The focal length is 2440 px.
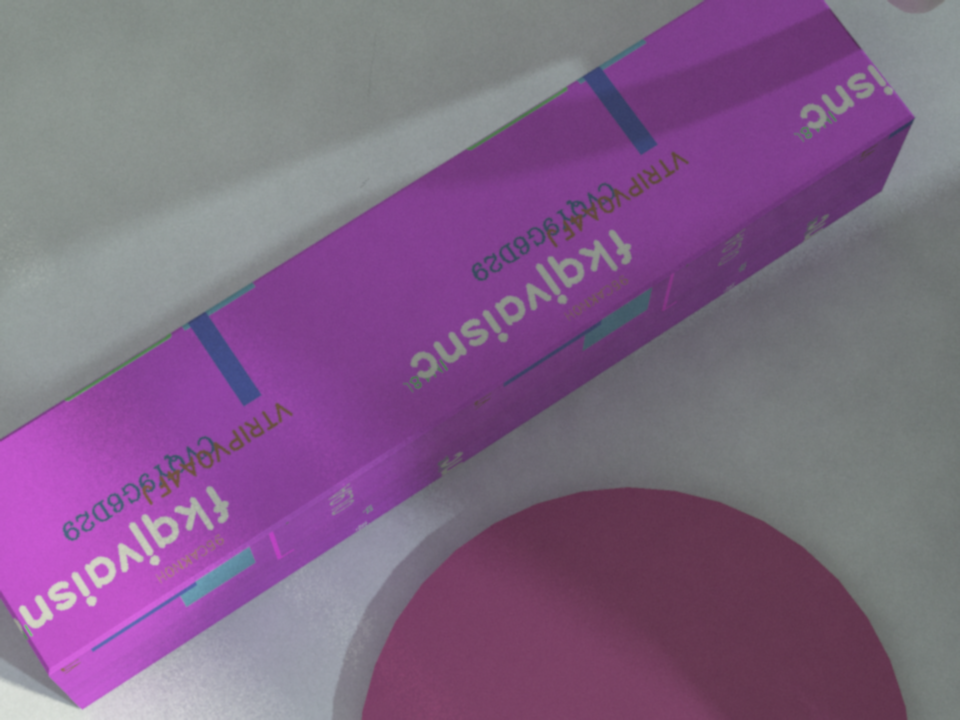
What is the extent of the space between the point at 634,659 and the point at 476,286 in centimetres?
7.8

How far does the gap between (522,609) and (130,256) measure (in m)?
0.106

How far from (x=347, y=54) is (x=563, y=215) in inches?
3.03

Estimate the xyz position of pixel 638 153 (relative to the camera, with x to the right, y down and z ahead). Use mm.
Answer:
(29, -38, 452)

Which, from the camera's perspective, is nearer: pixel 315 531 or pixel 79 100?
pixel 315 531

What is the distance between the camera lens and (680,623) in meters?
0.463

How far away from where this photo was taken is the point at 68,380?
480 mm

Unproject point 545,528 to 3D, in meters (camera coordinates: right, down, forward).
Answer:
(0.013, 0.032, 0.468)

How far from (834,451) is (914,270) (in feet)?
0.136

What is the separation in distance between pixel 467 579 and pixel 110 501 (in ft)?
0.240

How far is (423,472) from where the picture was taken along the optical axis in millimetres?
462

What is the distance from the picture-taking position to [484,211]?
17.65 inches

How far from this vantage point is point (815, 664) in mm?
460

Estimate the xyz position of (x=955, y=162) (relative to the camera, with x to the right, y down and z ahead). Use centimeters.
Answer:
(9.6, -4.0, 49.5)

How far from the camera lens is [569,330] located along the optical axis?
1.449 ft

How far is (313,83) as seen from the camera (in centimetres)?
49.9

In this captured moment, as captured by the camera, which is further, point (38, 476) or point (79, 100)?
point (79, 100)

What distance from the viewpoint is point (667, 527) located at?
468 mm

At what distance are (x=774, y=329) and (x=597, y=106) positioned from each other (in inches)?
2.46

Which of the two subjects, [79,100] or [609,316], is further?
[79,100]

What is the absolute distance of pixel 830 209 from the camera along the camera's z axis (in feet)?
1.568
